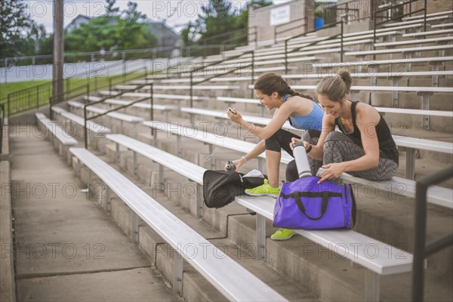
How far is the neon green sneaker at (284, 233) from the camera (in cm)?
354.1
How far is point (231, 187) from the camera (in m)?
3.650
